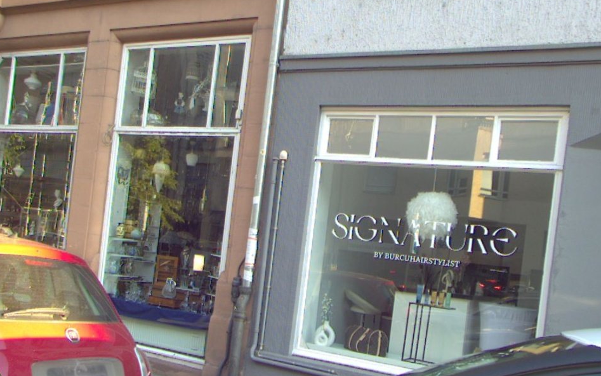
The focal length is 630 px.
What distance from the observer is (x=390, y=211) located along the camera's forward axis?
31.8 feet

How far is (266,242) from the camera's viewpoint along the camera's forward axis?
21.9ft

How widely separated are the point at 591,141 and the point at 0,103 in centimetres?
801

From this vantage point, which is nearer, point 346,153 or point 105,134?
point 346,153

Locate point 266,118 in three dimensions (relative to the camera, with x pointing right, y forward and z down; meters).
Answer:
(-0.38, 6.80, -0.70)

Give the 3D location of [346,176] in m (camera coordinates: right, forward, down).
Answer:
(0.56, 7.91, -0.13)

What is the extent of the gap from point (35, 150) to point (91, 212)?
8.34 meters

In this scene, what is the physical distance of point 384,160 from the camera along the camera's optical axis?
638cm

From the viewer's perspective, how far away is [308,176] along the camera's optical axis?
661 cm

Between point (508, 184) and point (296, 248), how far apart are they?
4092 millimetres

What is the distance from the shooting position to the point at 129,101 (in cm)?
826

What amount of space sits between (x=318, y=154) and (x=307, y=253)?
1010 millimetres

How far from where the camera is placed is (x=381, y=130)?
658 cm

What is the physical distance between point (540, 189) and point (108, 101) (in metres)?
6.14

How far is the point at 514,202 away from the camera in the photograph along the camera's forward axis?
10874 mm

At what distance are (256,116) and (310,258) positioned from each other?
1640mm

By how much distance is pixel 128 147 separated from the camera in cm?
829

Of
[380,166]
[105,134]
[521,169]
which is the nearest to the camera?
[521,169]

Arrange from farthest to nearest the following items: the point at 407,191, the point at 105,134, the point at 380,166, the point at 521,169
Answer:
1. the point at 407,191
2. the point at 105,134
3. the point at 380,166
4. the point at 521,169

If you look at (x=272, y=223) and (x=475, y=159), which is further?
(x=272, y=223)

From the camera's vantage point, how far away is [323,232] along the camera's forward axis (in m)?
7.01

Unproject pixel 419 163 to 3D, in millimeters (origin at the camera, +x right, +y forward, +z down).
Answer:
(1149, 6226, -214)

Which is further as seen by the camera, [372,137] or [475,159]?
[372,137]
